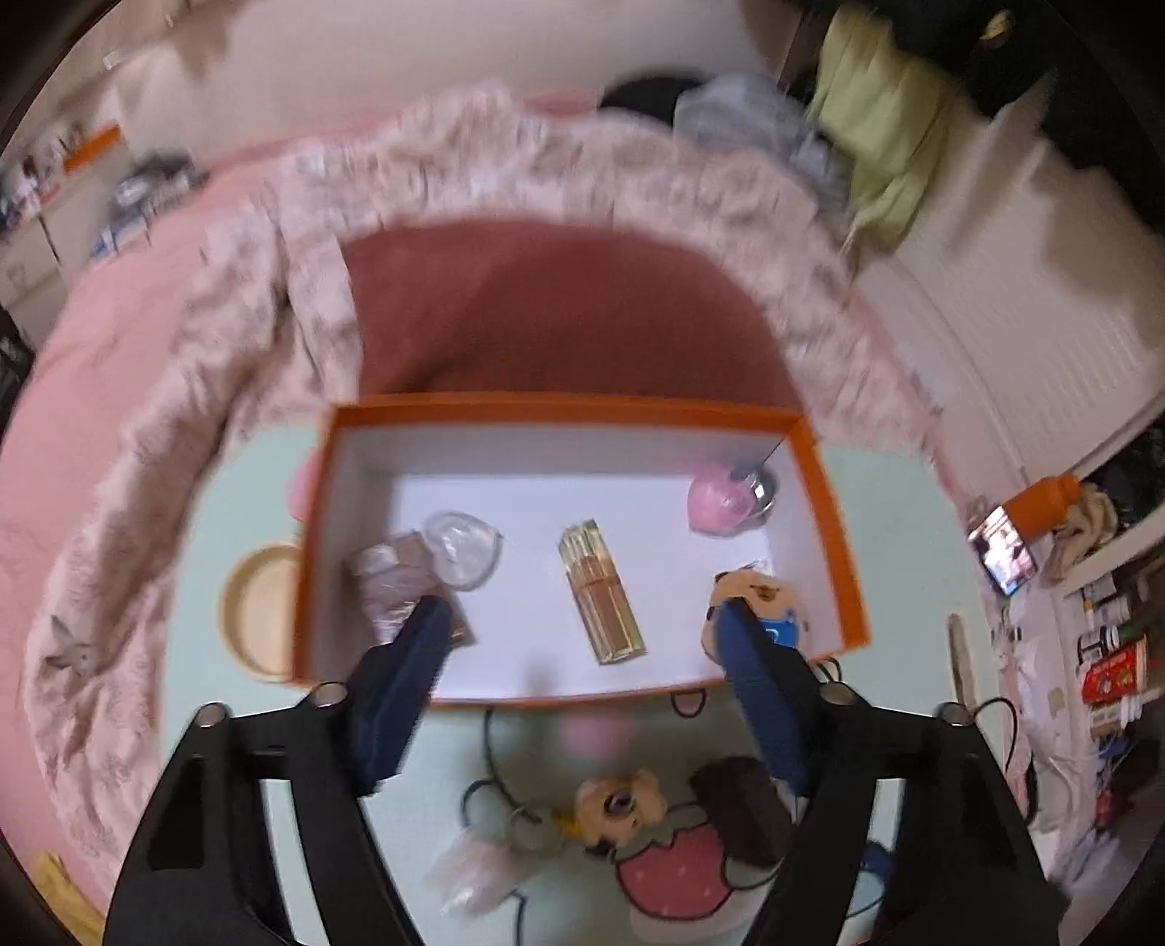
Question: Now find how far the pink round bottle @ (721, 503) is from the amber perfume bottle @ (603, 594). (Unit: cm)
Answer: 8.5

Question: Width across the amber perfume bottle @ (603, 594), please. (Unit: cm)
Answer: 2.6

